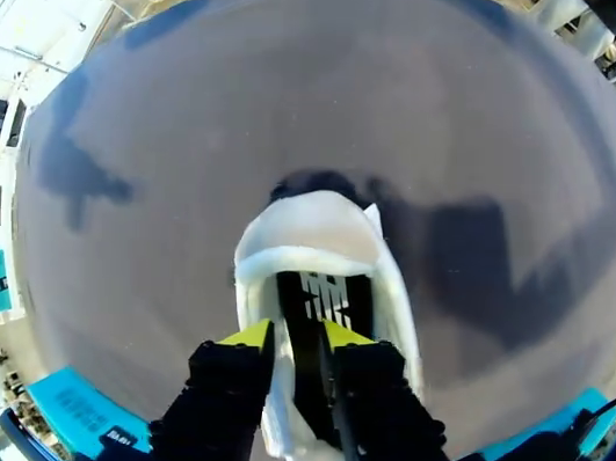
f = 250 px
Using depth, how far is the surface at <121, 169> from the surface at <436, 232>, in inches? 12.7
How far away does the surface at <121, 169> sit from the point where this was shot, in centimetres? 21.3
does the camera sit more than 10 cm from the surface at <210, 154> Yes.
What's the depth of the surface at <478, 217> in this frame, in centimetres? 17.1
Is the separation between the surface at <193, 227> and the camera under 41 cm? Yes.
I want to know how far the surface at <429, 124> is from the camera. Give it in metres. 0.172
